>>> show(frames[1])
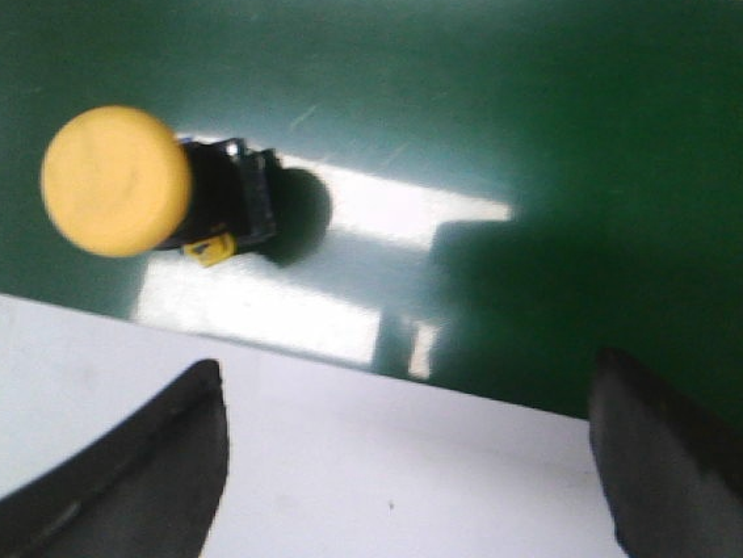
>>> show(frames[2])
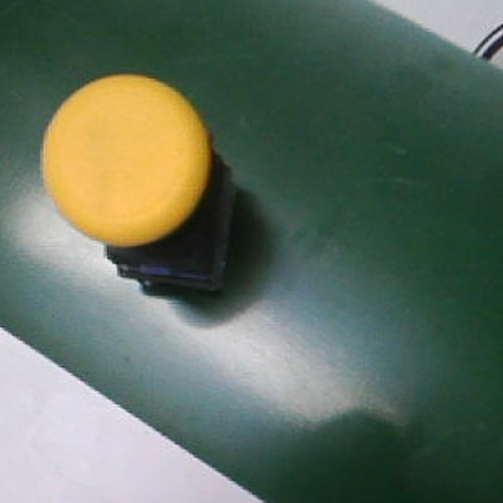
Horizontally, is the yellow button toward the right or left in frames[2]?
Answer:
left
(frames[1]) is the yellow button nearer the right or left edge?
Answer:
left
